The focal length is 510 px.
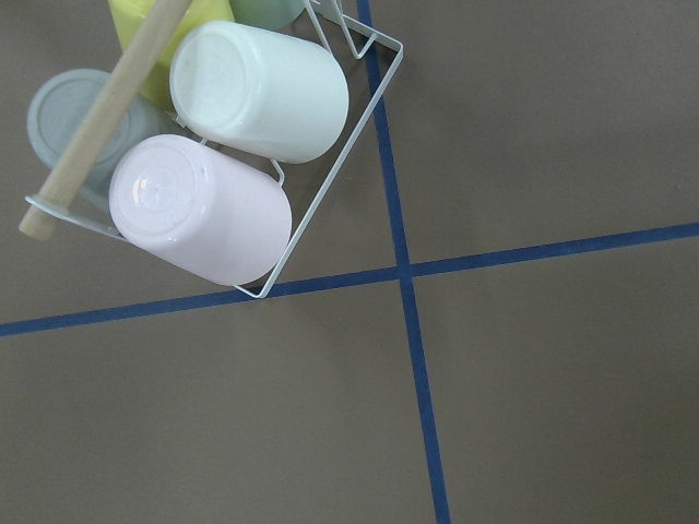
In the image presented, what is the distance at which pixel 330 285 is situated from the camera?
38.6 centimetres

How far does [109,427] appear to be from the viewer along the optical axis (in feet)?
1.306

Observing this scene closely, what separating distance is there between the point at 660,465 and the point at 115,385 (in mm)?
404

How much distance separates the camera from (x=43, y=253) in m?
0.417

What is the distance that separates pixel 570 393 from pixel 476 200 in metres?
0.153

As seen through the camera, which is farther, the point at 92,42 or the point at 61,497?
the point at 92,42

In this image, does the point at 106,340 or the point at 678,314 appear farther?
the point at 106,340

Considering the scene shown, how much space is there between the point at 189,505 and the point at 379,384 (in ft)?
0.565

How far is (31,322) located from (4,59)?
0.754 ft

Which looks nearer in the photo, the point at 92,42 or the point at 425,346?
the point at 425,346

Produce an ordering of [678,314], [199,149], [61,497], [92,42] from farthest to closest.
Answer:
[92,42], [61,497], [678,314], [199,149]

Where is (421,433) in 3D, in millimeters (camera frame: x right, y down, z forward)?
(52, 123, 369)

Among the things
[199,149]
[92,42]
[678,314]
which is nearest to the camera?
[199,149]

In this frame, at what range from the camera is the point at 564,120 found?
1.230ft

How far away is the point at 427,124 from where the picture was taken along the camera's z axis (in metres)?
0.387

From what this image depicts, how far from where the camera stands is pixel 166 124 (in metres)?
0.274

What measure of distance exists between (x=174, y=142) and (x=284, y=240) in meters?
0.090

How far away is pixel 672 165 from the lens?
0.363 metres

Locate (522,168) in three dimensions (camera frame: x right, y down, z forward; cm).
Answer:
(12.8, -7.1, 37.6)

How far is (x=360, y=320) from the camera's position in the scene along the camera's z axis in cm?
38.1

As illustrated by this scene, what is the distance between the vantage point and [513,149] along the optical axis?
0.378 meters

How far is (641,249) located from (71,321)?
17.25 inches

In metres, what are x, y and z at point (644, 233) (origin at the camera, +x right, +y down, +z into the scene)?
(0.210, -0.023, 0.362)
